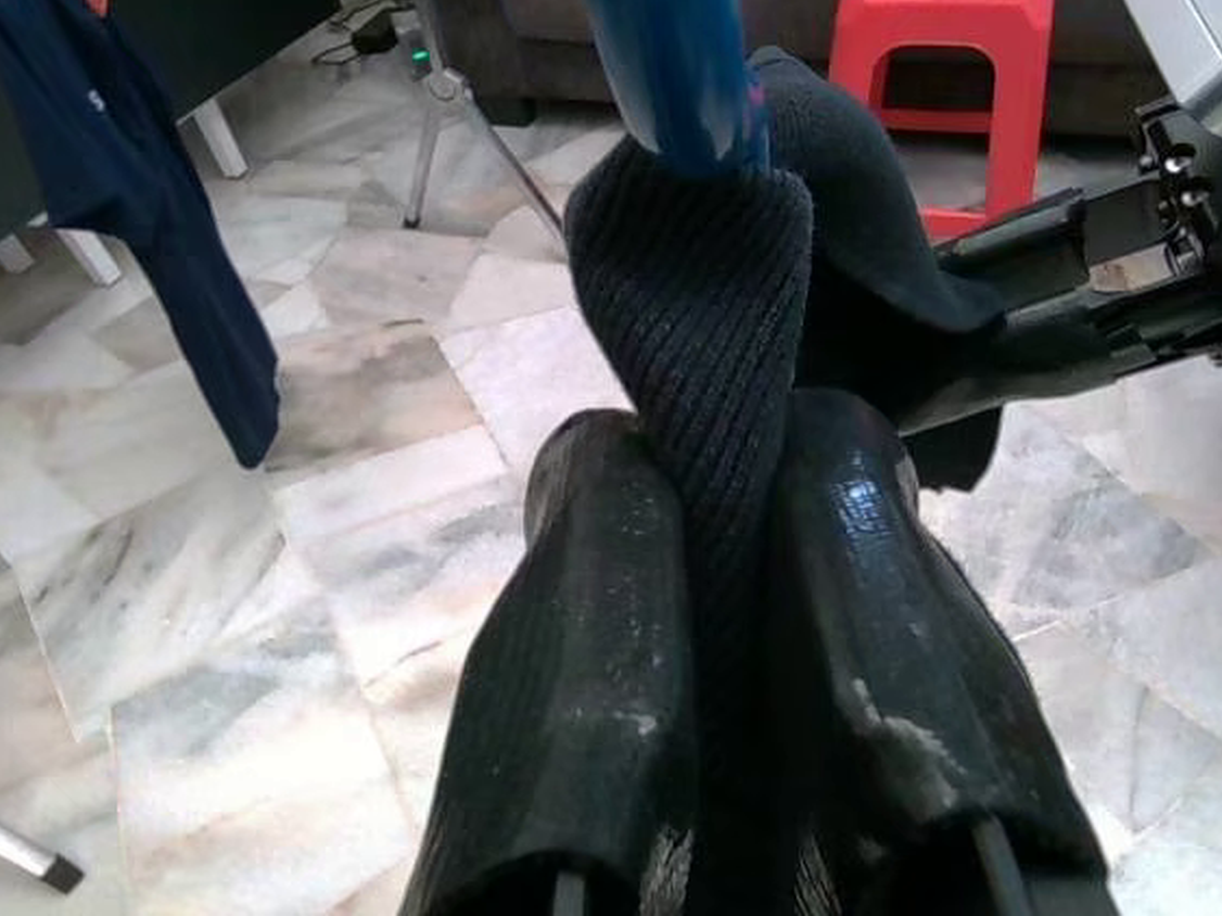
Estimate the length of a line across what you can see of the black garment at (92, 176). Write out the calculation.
True size ≈ 15.6 cm
Edge pixels: (45, 197), (178, 140)
Apparent size = √((178 − 45)² + (197 − 140)²) = 145 px
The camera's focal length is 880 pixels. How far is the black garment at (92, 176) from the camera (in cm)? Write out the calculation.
Depth = focal length × true size ÷ apparent size = 880 × 15.6 ÷ 145 = 94.7 cm
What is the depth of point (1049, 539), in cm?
106.0
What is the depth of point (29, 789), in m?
0.96
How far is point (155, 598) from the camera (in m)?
1.12
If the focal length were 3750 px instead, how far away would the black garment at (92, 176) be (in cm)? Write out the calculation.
Depth = focal length × true size ÷ apparent size = 3750 × 15.6 ÷ 145 = 403.4 cm
